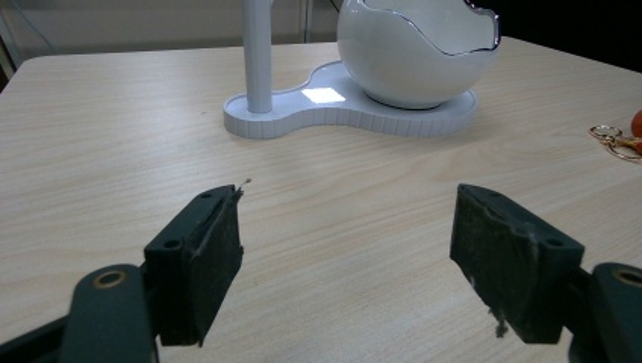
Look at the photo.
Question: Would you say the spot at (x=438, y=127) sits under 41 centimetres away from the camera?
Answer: yes

